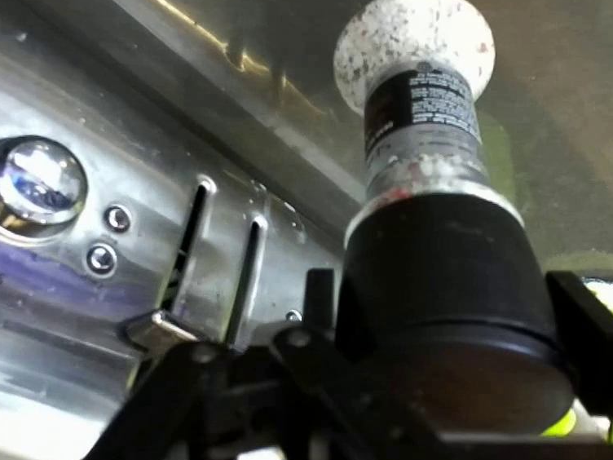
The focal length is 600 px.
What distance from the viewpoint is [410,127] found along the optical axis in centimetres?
18.8

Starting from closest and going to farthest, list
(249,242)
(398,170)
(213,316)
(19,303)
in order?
(398,170) → (19,303) → (213,316) → (249,242)

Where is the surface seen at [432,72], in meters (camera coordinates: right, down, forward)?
(0.044, -0.055, 0.210)

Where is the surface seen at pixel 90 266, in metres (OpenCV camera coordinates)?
(-0.079, 0.013, 0.223)

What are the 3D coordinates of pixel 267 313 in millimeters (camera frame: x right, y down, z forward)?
(-18, 39, 277)

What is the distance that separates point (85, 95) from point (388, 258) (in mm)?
162

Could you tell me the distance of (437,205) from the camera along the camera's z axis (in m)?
0.153

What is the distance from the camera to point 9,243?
20.5 cm

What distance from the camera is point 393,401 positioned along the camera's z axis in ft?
0.309

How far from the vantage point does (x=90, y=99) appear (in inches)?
9.83

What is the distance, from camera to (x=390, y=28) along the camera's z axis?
0.225 meters

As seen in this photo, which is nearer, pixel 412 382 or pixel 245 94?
pixel 412 382

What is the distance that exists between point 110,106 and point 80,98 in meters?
0.013

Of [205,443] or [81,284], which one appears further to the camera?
[81,284]

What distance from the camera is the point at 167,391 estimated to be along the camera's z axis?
10.4 cm

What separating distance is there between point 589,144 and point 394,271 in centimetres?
22.2

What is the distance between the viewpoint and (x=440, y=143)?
0.590 ft

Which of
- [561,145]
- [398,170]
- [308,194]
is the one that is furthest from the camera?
[308,194]

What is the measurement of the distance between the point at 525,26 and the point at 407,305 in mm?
187

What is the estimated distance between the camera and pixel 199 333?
22.9cm

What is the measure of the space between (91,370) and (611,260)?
32.6 centimetres

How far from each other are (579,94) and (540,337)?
0.663ft

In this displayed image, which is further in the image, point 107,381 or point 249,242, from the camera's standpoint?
point 249,242
